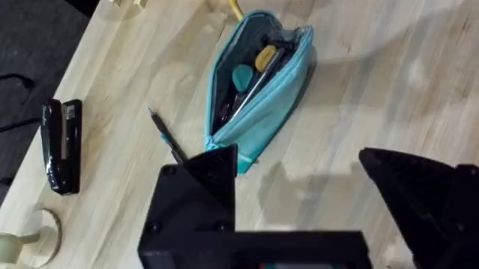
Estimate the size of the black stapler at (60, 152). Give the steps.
Real size ~ 16.7 cm
Endpoints: (60, 193), (62, 103)
Size in pixels = sqrt((62 - 60)**2 + (193 - 103)**2) = 90 px
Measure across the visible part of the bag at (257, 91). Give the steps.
Real size ~ 12.0 cm
Endpoints: (211, 71), (292, 107)
Size in pixels = sqrt((292 - 211)**2 + (107 - 71)**2) = 89 px
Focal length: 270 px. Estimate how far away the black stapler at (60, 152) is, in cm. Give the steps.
Distance from the camera = focal length * real size / size in pixels = 270 * 16.7 / 90 = 50.1 cm
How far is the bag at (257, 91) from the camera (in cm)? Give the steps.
Distance from the camera = focal length * real size / size in pixels = 270 * 12.0 / 89 = 36.4 cm
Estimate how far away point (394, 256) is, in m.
0.328
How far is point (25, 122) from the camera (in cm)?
158.9
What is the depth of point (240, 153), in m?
0.371
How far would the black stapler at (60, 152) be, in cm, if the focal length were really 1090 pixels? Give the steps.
Distance from the camera = focal length * real size / size in pixels = 1090 * 16.7 / 90 = 202.3 cm
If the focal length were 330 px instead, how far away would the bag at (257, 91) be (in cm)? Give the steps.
Distance from the camera = focal length * real size / size in pixels = 330 * 12.0 / 89 = 44.5 cm
